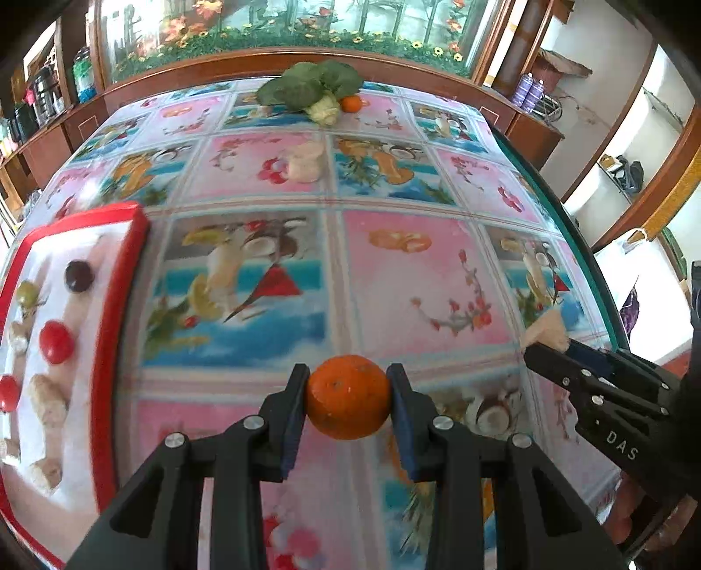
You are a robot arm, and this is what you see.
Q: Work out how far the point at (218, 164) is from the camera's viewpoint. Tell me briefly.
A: Approximately 0.228 m.
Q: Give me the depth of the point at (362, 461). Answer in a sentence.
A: I'd say 0.130 m.
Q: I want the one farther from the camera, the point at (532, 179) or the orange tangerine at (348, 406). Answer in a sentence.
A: The point at (532, 179) is the more distant one.
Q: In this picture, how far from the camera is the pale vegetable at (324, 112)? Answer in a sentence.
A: That's 0.269 m.
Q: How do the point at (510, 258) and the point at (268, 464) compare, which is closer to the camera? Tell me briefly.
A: The point at (268, 464), I think.
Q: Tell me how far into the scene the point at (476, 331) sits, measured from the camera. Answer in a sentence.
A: I'd estimate 0.181 m.
